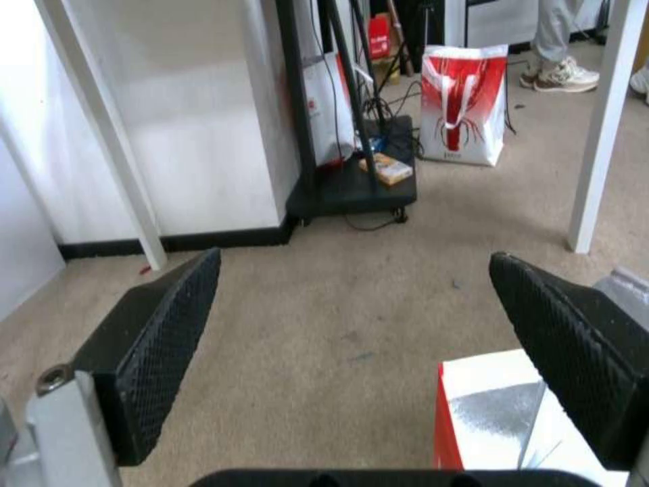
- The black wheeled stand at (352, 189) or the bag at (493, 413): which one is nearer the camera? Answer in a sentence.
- Of the black wheeled stand at (352, 189) and the bag at (493, 413), nearest the camera position is the bag.
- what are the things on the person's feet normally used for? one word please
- walking
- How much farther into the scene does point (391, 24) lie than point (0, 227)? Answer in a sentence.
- Depth-wise, point (391, 24) exceeds point (0, 227) by 1420 millimeters.
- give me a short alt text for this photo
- gripper view of a carpeted room
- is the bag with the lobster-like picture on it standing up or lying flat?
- standing upright
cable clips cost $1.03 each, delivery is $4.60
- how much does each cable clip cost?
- each cable clip costs $1.03.
